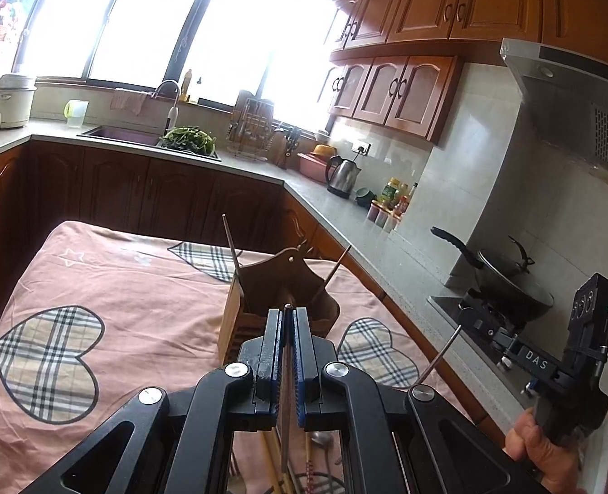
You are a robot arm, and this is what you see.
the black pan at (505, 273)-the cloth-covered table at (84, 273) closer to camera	the cloth-covered table
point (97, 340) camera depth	29.8cm
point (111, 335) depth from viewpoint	31.9cm
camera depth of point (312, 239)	114.6cm
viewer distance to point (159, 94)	139.7cm
